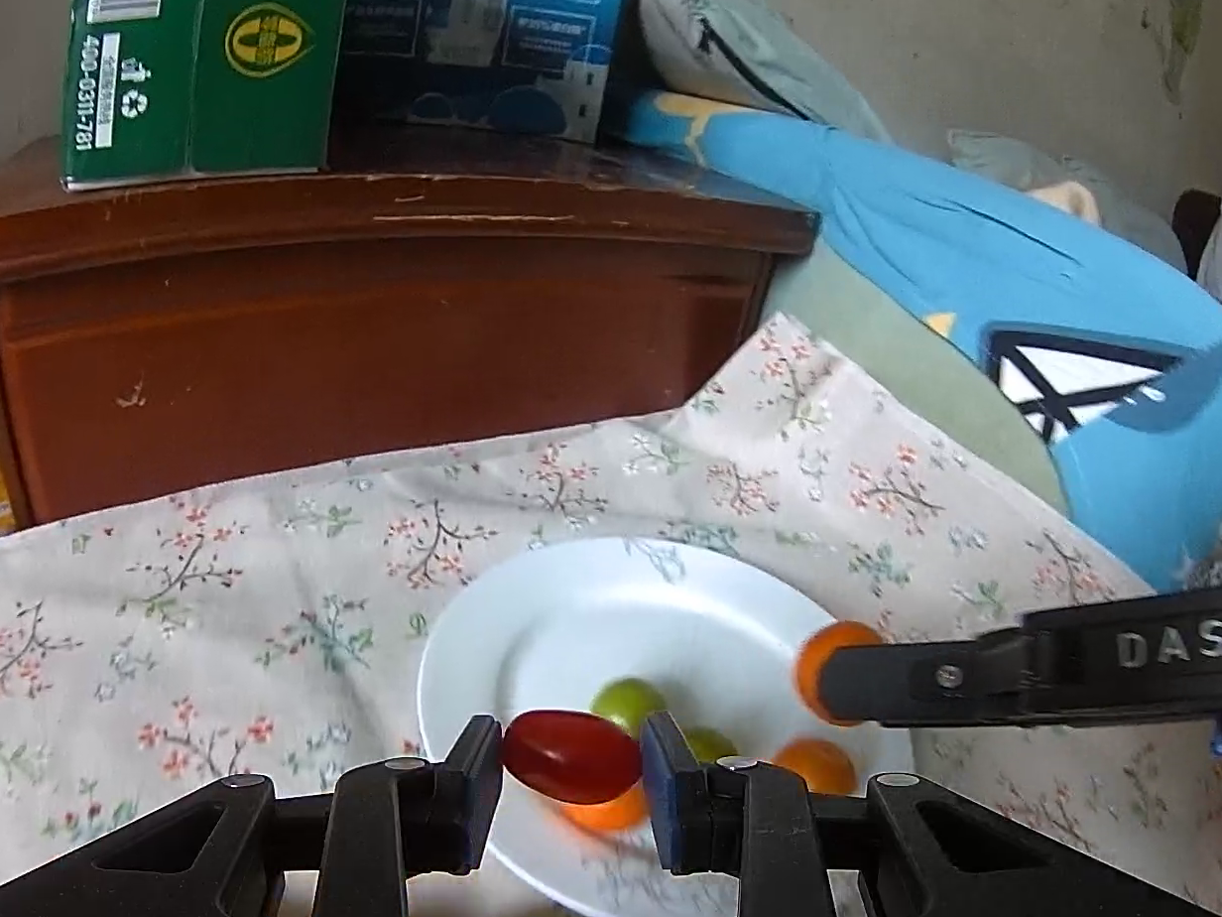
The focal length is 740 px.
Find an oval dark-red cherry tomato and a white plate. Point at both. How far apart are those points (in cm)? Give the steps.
Oval dark-red cherry tomato: at (572, 757), depth ≈ 14.5 cm
White plate: at (572, 618), depth ≈ 32.6 cm
Difference across the image ≈ 1.3 cm
Depth difference = 32.6 − 14.5 = 18.1 cm
Distance = √(difference across the image² + depth difference²) = √(1.3² + 18.1²) = 18.1 cm
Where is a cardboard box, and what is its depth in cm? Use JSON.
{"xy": [208, 0], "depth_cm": 19.5}
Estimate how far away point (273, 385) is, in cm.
32.7
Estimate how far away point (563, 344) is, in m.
0.40
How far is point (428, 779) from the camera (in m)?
0.11
